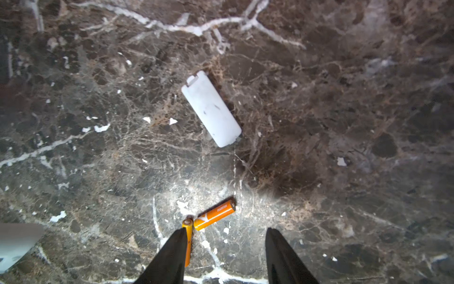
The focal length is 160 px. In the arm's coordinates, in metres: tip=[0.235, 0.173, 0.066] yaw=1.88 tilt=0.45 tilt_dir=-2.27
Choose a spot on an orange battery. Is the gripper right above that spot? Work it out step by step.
Orange battery: at (226, 208)
Spot straight below the gripper: (238, 199)
Error right in the image ≈ -0.010 m
Error up in the image ≈ -0.005 m
Image right, in the arm's axes = (cos(yaw), sin(yaw)) = (cos(1.88), sin(1.88)) = (-0.304, 0.953)
Image up, in the arm's axes = (-sin(yaw), cos(yaw)) = (-0.953, -0.304)
Move = error right × image right + error up × image up = -0.010 × (-0.304, 0.953) + (-0.005) × (-0.953, -0.304) = (0.008, -0.008) m
Target = tip + move = (0.235, 0.173) + (0.008, -0.008) = (0.243, 0.165) m
Length of the move = √(0.008² + (-0.008)²) = 0.011 m
Lined up (within 0.02 m)? 0.011 < 0.02, so yes
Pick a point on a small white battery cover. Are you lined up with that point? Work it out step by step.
Small white battery cover: at (201, 94)
Spot straight below the gripper: (238, 199)
Error right in the image ≈ -0.031 m
Error up in the image ≈ 0.088 m
Image right, in the arm's axes = (cos(yaw), sin(yaw)) = (cos(1.88), sin(1.88)) = (-0.304, 0.953)
Image up, in the arm's axes = (-sin(yaw), cos(yaw)) = (-0.953, -0.304)
Move = error right × image right + error up × image up = -0.031 × (-0.304, 0.953) + 0.088 × (-0.953, -0.304) = (-0.074, -0.056) m
Target = tip + move = (0.235, 0.173) + (-0.074, -0.056) = (0.161, 0.117) m
Length of the move = √((-0.074)² + (-0.056)²) = 0.093 m
Lined up (within 0.02 m)? 0.093 ≥ 0.02, so no
